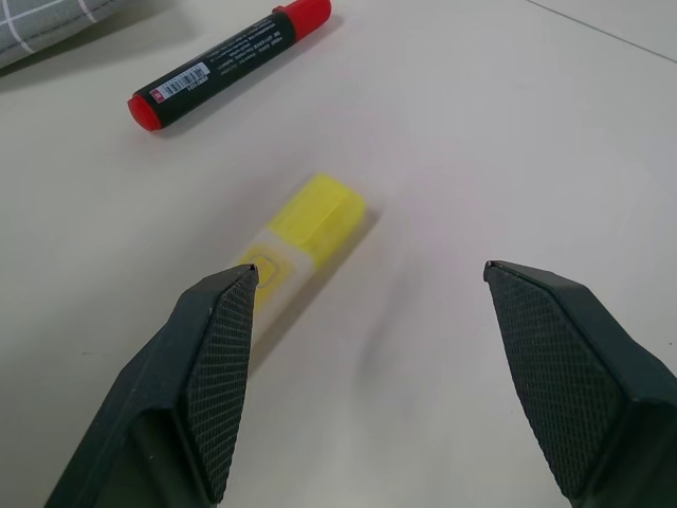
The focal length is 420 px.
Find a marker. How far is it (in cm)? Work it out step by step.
Pixel: (227, 61)
Edges: (222, 43), (242, 76)
Size in pixels = sqrt((242 - 222)**2 + (76 - 43)**2) = 39 px
Real size ~ 1.8 cm
Distance = focal length * real size / size in pixels = 420 * 1.8 / 39 = 19.4 cm
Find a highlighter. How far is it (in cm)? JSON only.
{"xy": [299, 236], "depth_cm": 16.4}
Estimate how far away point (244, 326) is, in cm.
9.2
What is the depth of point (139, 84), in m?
0.22
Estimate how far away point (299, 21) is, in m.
0.23
